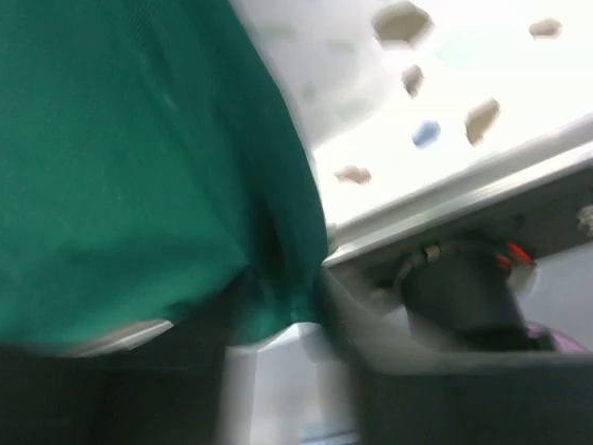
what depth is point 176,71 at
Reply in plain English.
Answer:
Its depth is about 0.157 m.
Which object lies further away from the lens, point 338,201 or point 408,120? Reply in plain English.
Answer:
Point 338,201.
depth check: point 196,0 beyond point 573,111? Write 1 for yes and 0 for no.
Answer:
0
